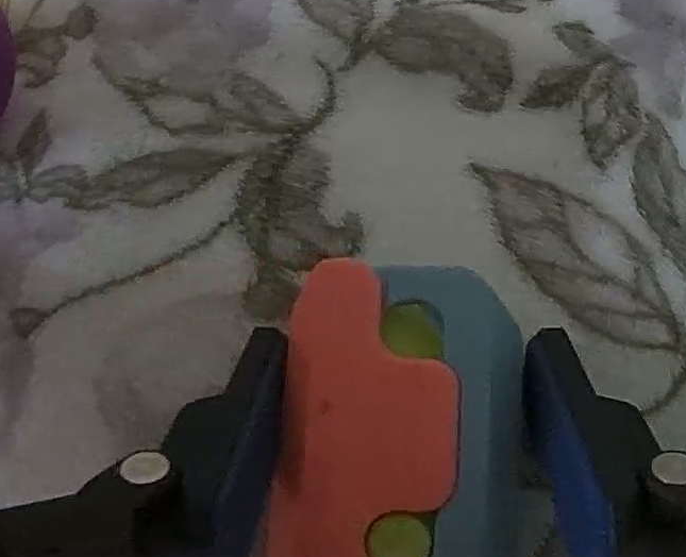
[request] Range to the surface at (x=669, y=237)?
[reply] Around 0.129 m
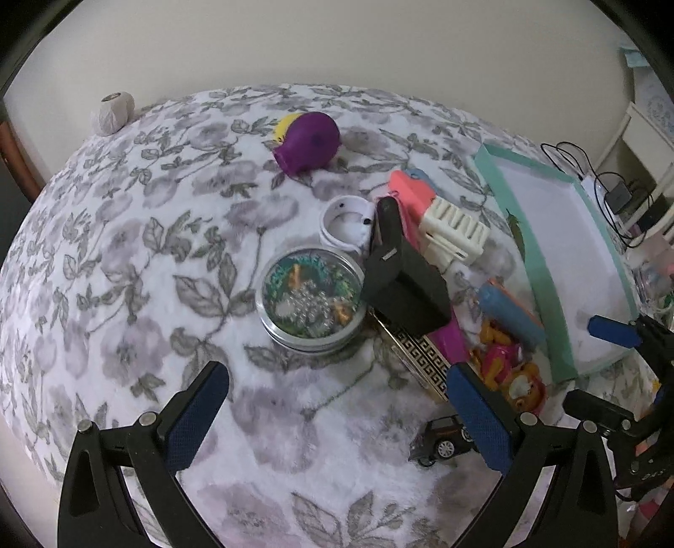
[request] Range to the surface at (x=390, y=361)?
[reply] Around 0.167 m
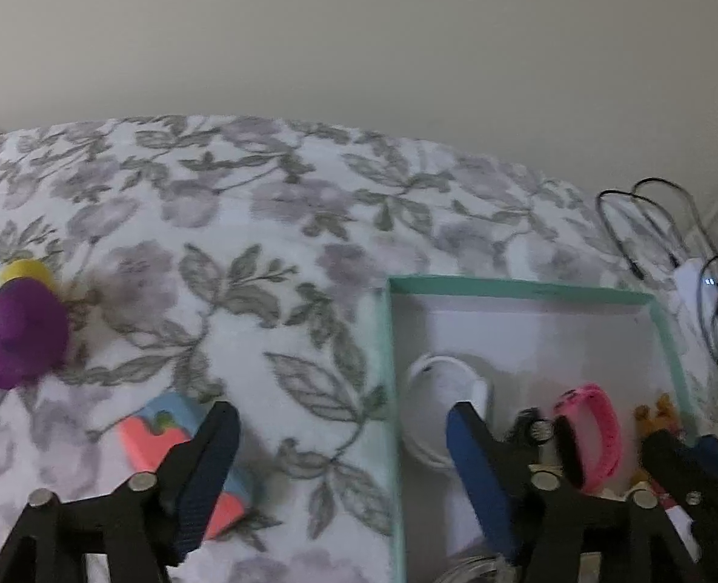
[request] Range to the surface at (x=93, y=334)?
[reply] Around 0.184 m
